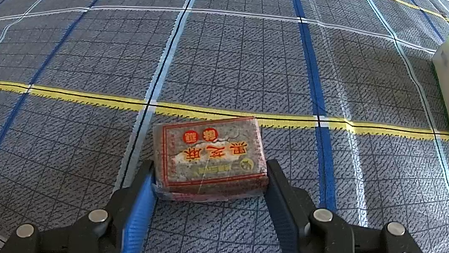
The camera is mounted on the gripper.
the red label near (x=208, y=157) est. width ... 0.048 m
